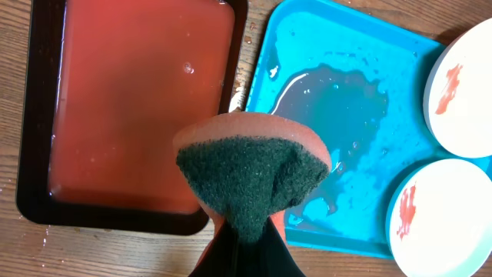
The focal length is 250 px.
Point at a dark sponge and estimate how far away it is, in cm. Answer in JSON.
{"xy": [254, 175], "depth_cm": 7.6}
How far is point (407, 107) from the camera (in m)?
0.344
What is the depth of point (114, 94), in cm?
27.3
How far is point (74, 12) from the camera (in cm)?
25.3
